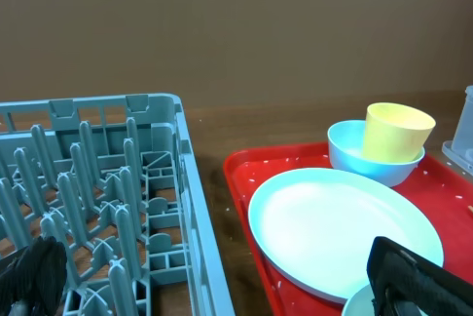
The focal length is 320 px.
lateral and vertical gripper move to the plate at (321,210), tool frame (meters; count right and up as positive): (+0.121, -0.162)
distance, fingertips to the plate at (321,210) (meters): 0.303
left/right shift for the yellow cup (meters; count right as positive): +0.208
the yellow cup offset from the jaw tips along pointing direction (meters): 0.271
